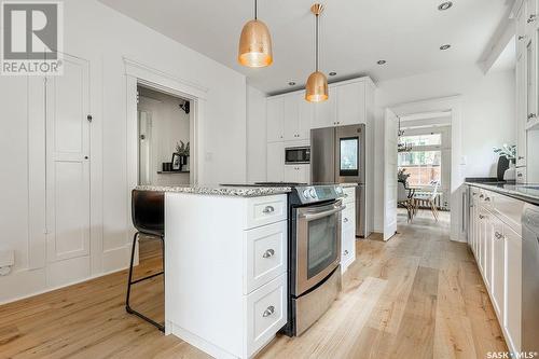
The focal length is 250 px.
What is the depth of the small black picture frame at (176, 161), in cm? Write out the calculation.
Opposite edges: (176, 152), (176, 171)
Actual size: about 34.9 cm
Size in the image = 171 - 152 = 19 px
Distance from the camera = focal length * actual size / size in the image = 250 * 34.9 / 19 = 459.2 cm
